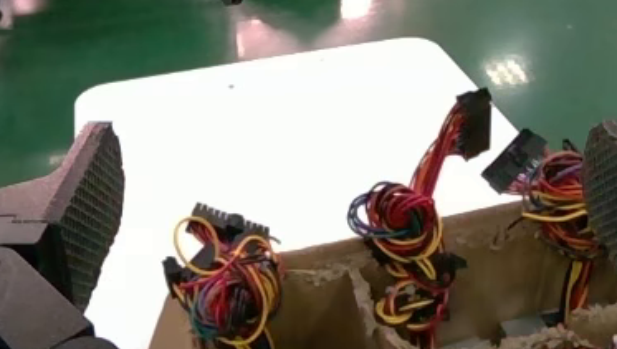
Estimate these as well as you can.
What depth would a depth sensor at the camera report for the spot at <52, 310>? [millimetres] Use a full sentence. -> The spot at <52, 310> has a depth from the camera of 93 mm.
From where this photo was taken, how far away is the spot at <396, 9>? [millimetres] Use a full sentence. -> The z-distance from the camera to the spot at <396, 9> is 2916 mm.
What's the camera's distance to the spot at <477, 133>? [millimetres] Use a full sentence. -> Relative to the camera, the spot at <477, 133> sits at a depth of 470 mm.
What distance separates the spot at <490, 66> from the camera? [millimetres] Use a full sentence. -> The z-distance from the camera to the spot at <490, 66> is 2507 mm.
